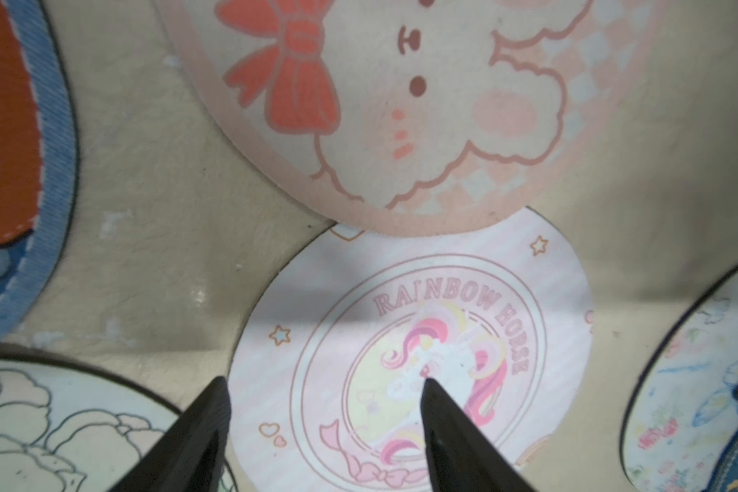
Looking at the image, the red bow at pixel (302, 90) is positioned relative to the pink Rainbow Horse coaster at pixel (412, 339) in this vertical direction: up.
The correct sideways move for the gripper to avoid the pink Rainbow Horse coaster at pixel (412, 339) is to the left.
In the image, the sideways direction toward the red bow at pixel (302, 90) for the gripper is left.
